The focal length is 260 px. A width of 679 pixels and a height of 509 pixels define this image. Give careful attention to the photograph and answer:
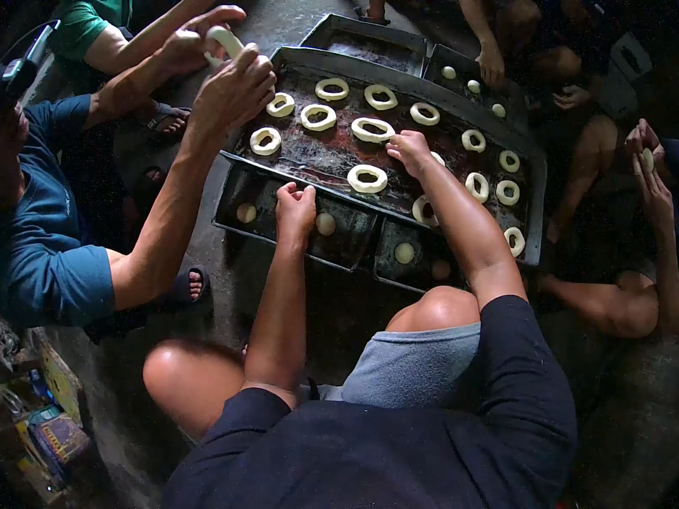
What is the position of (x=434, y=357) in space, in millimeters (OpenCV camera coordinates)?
(115, 126, 285)

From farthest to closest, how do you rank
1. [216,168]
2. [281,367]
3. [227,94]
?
[216,168] → [281,367] → [227,94]

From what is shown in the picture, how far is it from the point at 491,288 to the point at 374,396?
244mm

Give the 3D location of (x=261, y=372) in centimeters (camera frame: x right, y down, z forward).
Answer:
(-11.1, 16.6, 33.1)

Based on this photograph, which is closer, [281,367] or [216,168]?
[281,367]

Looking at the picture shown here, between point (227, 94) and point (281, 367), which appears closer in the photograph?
point (227, 94)

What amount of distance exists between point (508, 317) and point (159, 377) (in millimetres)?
450

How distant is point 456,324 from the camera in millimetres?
279

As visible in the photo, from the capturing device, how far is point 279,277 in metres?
0.37

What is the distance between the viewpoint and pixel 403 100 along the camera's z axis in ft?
1.89

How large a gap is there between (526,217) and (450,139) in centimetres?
30.1

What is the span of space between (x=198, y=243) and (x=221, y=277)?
0.424 ft

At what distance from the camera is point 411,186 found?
22.01 inches

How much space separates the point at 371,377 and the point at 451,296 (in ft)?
0.59

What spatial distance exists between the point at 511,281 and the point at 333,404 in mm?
312

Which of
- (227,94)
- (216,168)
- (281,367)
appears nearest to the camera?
(227,94)

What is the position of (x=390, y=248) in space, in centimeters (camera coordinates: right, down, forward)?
(12.4, -1.4, 62.5)

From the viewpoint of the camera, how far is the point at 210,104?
0.23 metres

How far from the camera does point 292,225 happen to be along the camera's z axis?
1.272 feet

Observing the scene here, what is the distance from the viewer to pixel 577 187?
1.967 feet

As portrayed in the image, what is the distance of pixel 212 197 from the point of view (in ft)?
2.17

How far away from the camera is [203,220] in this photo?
26.75 inches
